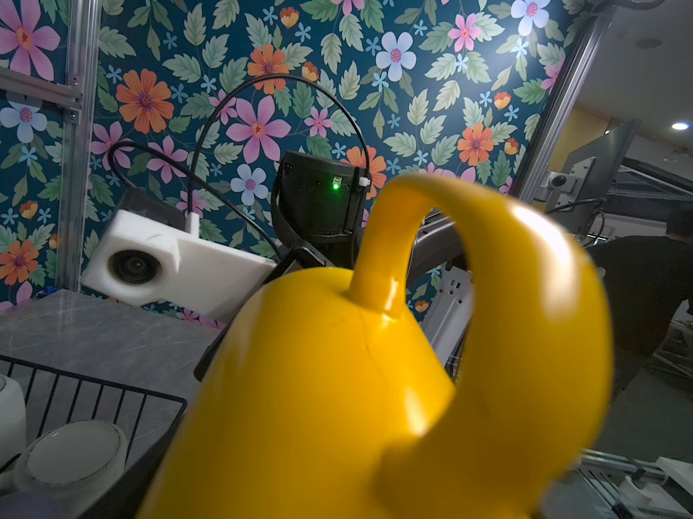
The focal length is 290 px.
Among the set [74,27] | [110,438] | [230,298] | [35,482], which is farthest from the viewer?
[74,27]

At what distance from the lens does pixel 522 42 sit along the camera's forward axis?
672 mm

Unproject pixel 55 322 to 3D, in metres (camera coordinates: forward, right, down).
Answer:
(0.538, -0.573, 0.116)

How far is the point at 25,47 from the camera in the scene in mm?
475

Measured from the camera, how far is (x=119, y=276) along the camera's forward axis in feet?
0.439

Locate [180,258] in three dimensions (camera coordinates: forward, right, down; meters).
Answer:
(0.146, -0.086, 0.000)

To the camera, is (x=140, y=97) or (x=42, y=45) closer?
(x=42, y=45)

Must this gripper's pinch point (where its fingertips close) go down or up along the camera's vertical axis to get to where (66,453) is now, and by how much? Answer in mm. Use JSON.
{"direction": "down", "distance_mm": 121}

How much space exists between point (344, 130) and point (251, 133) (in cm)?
21.5

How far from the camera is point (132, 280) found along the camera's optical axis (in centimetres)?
13.8

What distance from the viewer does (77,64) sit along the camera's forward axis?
0.562m

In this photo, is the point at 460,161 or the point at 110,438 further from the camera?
the point at 460,161

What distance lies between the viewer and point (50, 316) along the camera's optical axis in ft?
1.803

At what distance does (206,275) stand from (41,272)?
757 millimetres

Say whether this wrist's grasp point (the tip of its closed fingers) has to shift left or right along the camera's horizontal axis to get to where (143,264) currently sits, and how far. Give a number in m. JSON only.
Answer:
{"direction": "left", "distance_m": 0.094}

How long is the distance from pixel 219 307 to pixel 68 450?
10.07 inches

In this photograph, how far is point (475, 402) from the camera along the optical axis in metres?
0.040

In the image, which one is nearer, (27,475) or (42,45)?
(27,475)

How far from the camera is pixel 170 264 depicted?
0.458 feet

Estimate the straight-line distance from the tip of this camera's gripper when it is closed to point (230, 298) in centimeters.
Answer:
10.6

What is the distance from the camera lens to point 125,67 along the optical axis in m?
0.598

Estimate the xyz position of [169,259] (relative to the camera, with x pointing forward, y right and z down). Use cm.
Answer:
(13.8, -8.7, 0.0)

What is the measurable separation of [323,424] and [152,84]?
796 millimetres

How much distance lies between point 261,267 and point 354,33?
651 mm

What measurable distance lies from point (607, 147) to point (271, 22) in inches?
29.68

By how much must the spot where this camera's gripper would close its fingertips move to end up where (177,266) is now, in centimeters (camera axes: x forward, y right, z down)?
(5.1, -8.1, -4.8)

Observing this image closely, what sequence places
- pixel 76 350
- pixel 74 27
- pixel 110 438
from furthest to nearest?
pixel 74 27, pixel 76 350, pixel 110 438
